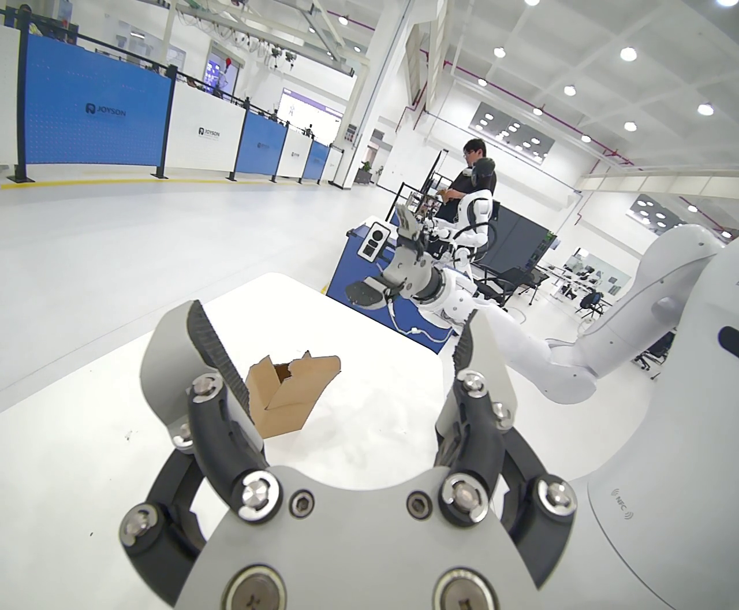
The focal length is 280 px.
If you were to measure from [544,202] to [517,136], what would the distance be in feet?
5.770

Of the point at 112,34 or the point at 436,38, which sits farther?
the point at 436,38

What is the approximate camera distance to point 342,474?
0.417 meters

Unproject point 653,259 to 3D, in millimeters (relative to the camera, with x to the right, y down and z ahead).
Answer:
(452, -83, 393)

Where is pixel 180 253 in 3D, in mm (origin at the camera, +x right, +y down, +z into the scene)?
(-1342, -447, 2030)

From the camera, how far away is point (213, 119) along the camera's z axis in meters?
3.414

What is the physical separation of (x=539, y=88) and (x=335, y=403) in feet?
26.826

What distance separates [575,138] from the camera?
20.077ft

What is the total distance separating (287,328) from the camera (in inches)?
26.13

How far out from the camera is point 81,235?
67.05 inches

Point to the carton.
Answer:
[288,394]

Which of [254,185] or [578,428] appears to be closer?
[578,428]

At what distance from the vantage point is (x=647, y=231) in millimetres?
5916

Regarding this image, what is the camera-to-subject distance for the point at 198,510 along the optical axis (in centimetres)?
30.4

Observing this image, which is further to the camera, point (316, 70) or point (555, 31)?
point (316, 70)

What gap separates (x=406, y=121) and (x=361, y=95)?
2.029 m

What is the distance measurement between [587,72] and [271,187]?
590.4 cm

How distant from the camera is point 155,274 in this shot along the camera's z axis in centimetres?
172.3
